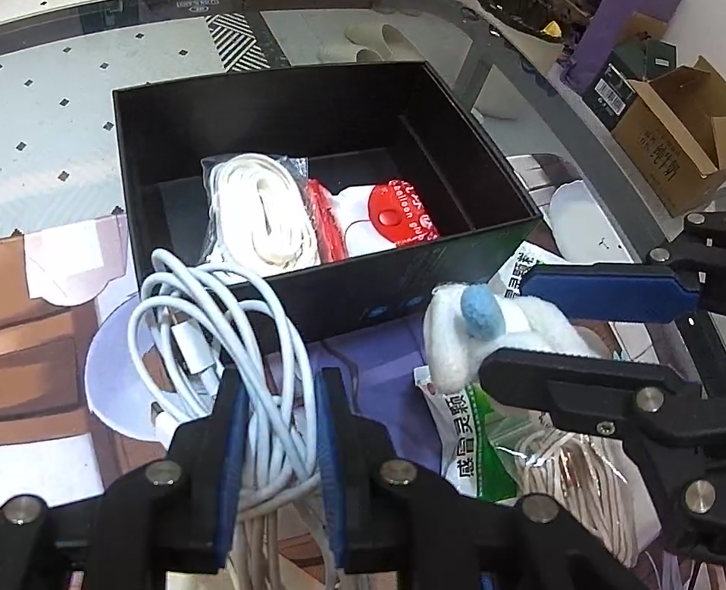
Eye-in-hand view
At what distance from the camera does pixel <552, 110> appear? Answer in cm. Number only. 43.4
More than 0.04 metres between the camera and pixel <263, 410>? Yep
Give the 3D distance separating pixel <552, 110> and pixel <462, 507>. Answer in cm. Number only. 46.3
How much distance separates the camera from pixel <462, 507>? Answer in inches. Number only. 3.0
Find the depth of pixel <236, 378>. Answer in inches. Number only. 4.4
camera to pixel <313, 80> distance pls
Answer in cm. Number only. 22.8
